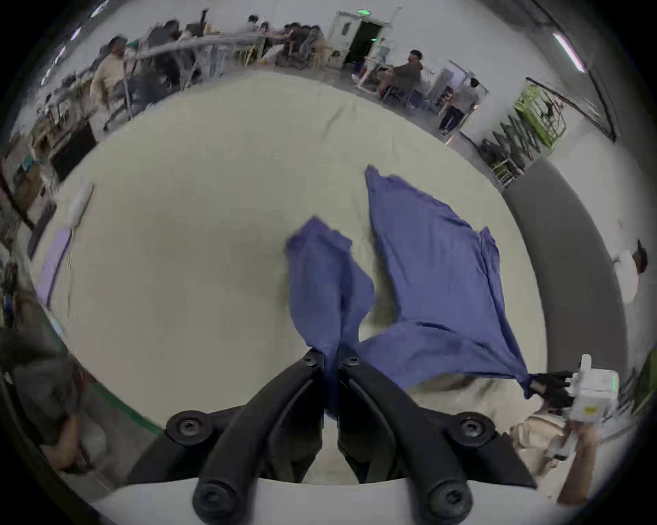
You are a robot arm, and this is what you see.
Given 30 cm, is point (302,168) nearer the camera than that?
A. No
B. Yes
=> A
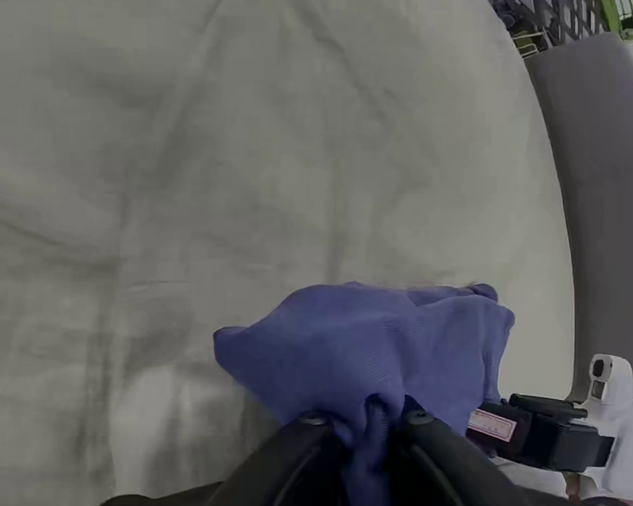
Given 13 cm, is point (401,98) nearer the camera than that?
A. Yes
B. No
=> B
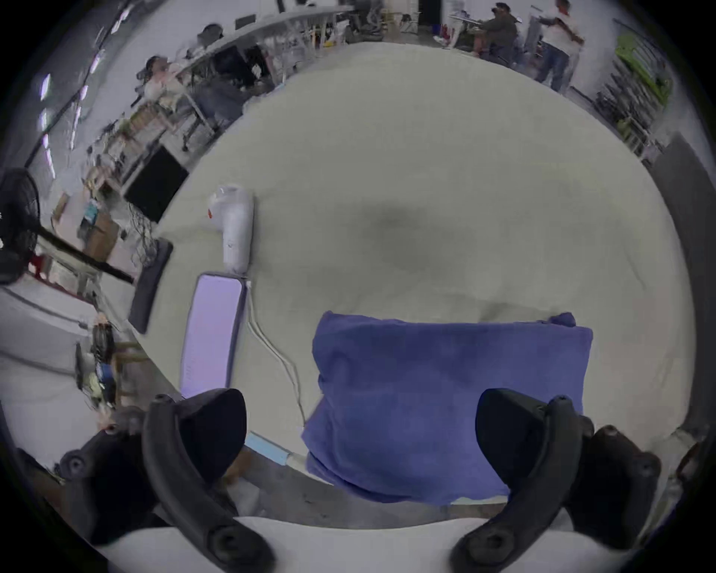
Given 40 cm, is point (369,309) nearer the camera than that?
A. No
B. Yes
=> B
